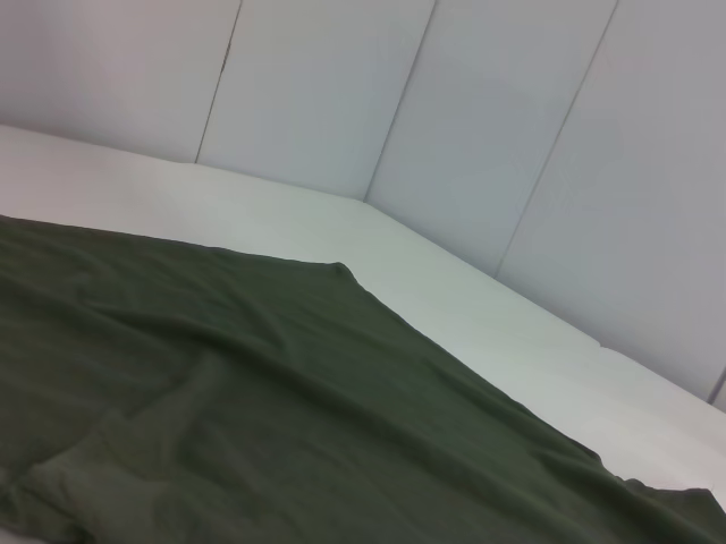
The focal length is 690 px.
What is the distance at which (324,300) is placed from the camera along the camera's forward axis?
70.1 cm

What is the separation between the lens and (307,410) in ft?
1.545

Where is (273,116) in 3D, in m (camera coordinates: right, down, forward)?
(-0.134, -0.265, 1.138)

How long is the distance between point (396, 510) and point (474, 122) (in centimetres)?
89.6

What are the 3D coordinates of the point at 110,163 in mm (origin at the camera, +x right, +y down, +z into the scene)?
(-319, -148, 909)

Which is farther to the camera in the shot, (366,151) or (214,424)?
(366,151)

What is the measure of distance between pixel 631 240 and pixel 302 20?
0.601 meters

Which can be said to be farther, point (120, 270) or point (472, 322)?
point (472, 322)

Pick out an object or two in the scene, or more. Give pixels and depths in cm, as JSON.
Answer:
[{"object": "hem", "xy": [342, 273], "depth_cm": 80.4}]

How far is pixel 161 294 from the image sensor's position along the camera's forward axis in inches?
22.22

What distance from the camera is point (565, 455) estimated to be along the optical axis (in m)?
0.545

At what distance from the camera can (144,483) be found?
324 millimetres

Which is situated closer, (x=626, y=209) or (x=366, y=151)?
(x=626, y=209)

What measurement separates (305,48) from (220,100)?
0.549ft

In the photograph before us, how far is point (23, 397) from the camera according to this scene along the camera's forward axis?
0.370 metres

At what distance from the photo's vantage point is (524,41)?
1.124 meters

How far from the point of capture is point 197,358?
18.85 inches

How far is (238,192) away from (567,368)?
52.3 centimetres
